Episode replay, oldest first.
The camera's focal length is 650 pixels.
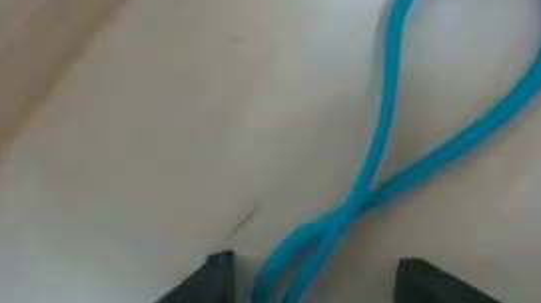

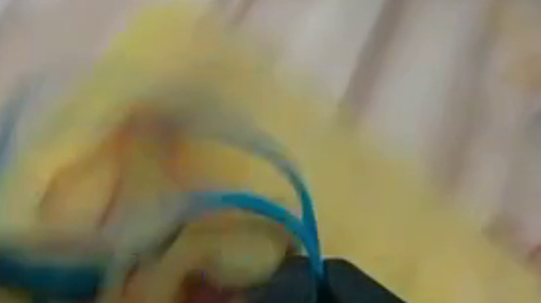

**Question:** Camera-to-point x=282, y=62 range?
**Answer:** 41 cm or so.

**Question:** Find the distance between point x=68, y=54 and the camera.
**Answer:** Depth: 34 cm.

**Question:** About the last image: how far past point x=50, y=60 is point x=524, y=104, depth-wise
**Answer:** Roughly 16 cm farther from the camera.

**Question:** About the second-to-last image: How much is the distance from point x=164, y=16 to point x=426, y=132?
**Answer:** Close to 4 cm.

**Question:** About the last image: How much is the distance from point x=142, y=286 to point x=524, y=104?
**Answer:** I'd say 34 cm.

